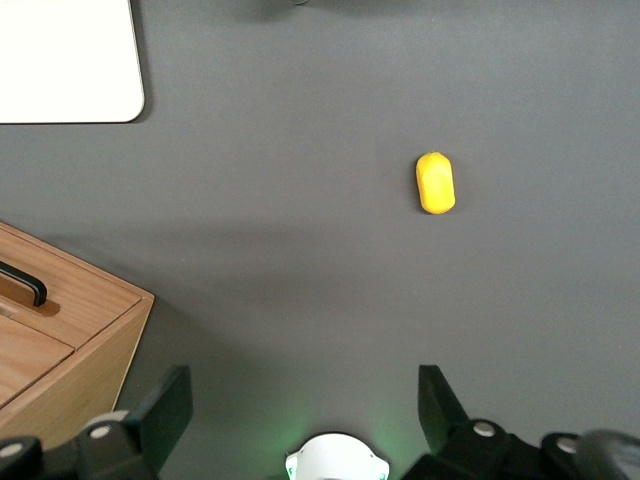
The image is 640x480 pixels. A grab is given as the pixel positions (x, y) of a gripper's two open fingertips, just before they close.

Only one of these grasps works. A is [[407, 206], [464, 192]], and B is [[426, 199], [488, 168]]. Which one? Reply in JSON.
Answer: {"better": "A", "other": "finger_hits_object"}

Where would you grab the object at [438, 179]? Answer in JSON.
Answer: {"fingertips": [[409, 186], [456, 177]]}

